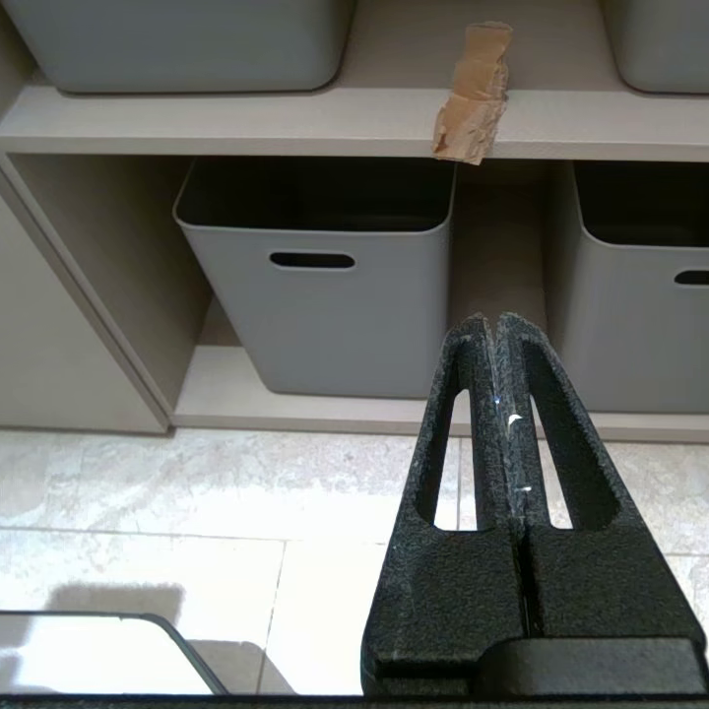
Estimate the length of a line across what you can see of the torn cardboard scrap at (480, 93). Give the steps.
True span: about 4.2 cm
Edges: (453, 85), (506, 102)
Span in pixels = sqrt((506 - 453)^2 + (102 - 85)^2) = 56 px
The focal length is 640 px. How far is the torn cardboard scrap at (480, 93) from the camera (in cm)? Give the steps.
Distance from the camera = focal length * true span / span in pixels = 640 * 4.2 / 56 = 48.0 cm
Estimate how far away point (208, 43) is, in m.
0.456
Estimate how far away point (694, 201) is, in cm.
82.1
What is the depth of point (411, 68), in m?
0.515
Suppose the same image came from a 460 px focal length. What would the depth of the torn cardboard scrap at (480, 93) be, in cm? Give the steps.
Distance from the camera = focal length * true span / span in pixels = 460 * 4.2 / 56 = 34.5 cm
